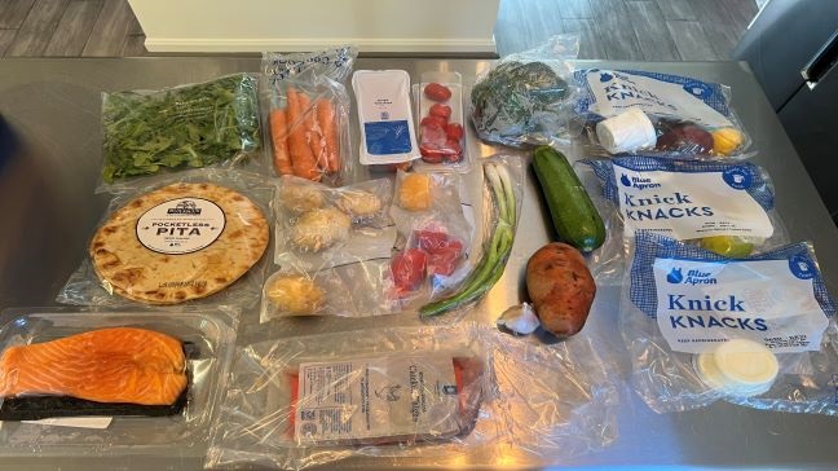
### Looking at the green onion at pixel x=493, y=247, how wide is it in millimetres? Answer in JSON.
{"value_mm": 25}

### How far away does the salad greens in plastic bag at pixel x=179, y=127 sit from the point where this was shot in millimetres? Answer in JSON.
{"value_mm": 801}

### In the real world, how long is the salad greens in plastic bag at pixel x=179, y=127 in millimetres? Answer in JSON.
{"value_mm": 174}

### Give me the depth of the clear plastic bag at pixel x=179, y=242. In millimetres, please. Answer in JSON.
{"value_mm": 715}

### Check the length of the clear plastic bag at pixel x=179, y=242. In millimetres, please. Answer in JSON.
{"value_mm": 220}

